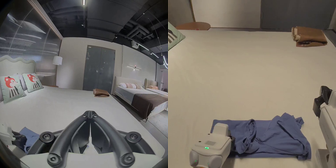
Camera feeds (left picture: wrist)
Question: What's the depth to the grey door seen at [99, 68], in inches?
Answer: 111.7

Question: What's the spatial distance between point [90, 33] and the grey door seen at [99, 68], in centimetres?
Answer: 174.7

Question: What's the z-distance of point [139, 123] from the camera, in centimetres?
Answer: 32.6

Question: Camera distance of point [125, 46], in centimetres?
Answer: 253.1

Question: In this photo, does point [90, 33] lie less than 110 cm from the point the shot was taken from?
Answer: no

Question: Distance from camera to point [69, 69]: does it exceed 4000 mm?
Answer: no

